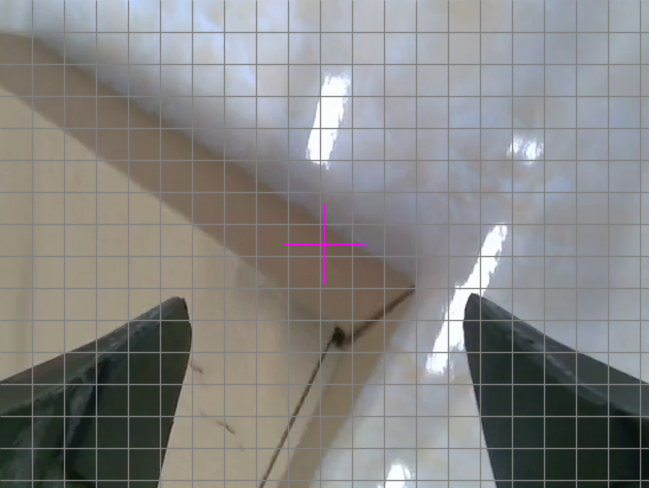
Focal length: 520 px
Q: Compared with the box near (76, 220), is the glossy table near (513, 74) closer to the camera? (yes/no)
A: yes
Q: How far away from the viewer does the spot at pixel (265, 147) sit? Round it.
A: roughly 23 centimetres
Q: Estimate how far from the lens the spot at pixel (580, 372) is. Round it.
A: roughly 9 centimetres
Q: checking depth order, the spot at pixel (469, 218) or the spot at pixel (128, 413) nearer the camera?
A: the spot at pixel (128, 413)
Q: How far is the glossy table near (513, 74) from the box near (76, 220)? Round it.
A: roughly 17 centimetres
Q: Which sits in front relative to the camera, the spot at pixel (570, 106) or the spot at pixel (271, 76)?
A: the spot at pixel (570, 106)
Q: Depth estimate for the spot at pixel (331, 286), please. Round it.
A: roughly 17 centimetres
